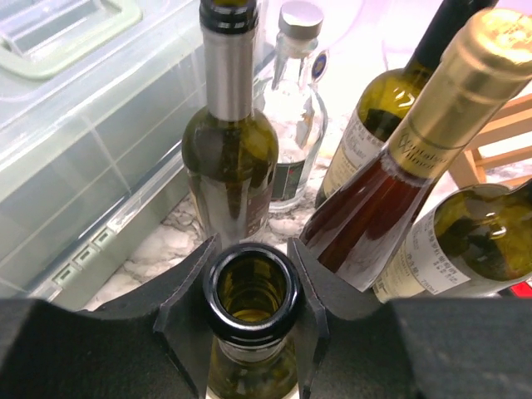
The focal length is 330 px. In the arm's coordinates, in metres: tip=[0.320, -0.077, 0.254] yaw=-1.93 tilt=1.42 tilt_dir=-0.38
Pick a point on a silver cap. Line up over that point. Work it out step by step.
Silver cap: at (300, 17)
Where the gripper would land: (249, 274)
Offset right in the picture ≈ 0.030 m
Offset up in the picture ≈ 0.180 m
Picture right, in the arm's axes = (cos(yaw), sin(yaw)) = (cos(-1.93), sin(-1.93)) = (-0.352, -0.936)
Picture up, in the arm's axes = (-sin(yaw), cos(yaw)) = (0.936, -0.352)
Move = offset right × picture right + offset up × picture up = 0.030 × (-0.352, -0.936) + 0.180 × (0.936, -0.352) = (0.158, -0.091) m
New position = tip + move = (0.320, -0.077) + (0.158, -0.091) = (0.478, -0.168) m
Distance to move = √(0.158² + (-0.091)²) = 0.182 m
Lined up to begin with (within 0.02 m)? 0.182 ≥ 0.02, so no
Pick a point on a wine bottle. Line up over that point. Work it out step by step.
Wine bottle: at (388, 97)
Where the gripper would land: (249, 274)
Offset right in the picture ≈ 0.107 m
Offset up in the picture ≈ 0.146 m
Picture right, in the arm's axes = (cos(yaw), sin(yaw)) = (cos(-1.93), sin(-1.93)) = (-0.352, -0.936)
Picture up, in the arm's axes = (-sin(yaw), cos(yaw)) = (0.936, -0.352)
Move = offset right × picture right + offset up × picture up = 0.107 × (-0.352, -0.936) + 0.146 × (0.936, -0.352) = (0.099, -0.152) m
New position = tip + move = (0.320, -0.077) + (0.099, -0.152) = (0.419, -0.229) m
Distance to move = √(0.099² + (-0.152)²) = 0.181 m
Lined up to begin with (within 0.02 m)? 0.181 ≥ 0.02, so no
